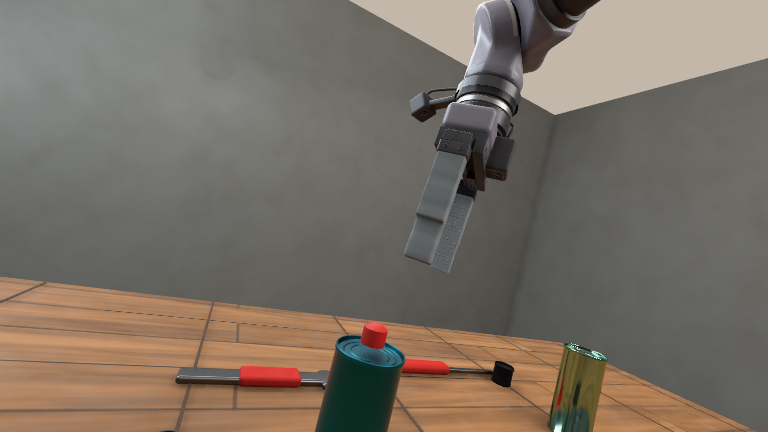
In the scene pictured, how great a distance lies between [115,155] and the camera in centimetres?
178.6

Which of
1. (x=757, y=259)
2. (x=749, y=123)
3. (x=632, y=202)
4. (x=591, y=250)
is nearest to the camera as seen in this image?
(x=757, y=259)

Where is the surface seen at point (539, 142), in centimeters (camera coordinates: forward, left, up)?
(312.4, -153.6, 72.6)

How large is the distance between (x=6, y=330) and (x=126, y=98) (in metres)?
1.89

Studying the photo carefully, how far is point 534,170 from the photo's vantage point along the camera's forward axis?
122.66 inches

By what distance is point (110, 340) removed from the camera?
435 mm

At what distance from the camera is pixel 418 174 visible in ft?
8.49

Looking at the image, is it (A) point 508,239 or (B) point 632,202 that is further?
(A) point 508,239

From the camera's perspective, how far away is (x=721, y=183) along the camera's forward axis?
1944 mm

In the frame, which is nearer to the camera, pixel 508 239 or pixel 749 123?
pixel 749 123

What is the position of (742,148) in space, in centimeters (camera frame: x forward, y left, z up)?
(189.8, -215.1, 40.5)

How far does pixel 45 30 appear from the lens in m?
1.64

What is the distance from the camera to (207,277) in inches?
78.93

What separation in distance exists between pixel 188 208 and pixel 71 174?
572mm

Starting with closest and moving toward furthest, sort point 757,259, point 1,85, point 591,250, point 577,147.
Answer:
point 1,85 < point 757,259 < point 591,250 < point 577,147

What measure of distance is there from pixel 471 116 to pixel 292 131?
6.774 feet

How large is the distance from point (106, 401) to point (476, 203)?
2775 mm

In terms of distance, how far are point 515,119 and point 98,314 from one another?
125.44 inches

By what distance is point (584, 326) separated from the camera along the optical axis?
2.45 m

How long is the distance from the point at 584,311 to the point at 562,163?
134.3 centimetres

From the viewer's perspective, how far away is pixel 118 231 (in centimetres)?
181.0

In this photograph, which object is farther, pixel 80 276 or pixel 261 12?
pixel 261 12

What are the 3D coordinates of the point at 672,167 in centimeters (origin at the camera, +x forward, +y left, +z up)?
(219.0, -199.8, 33.6)
